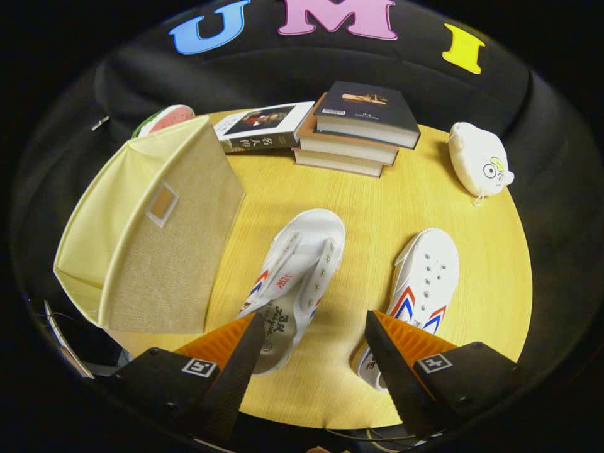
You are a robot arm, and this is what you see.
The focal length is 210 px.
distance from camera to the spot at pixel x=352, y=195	33.3 cm
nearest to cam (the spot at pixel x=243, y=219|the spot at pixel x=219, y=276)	the spot at pixel x=219, y=276
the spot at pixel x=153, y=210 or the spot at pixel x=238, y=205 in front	the spot at pixel x=153, y=210
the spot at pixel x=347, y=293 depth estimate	25.1 cm
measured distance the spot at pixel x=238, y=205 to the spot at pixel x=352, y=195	19.1 cm
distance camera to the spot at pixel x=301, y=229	24.7 cm
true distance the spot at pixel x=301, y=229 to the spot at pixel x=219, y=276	15.1 cm
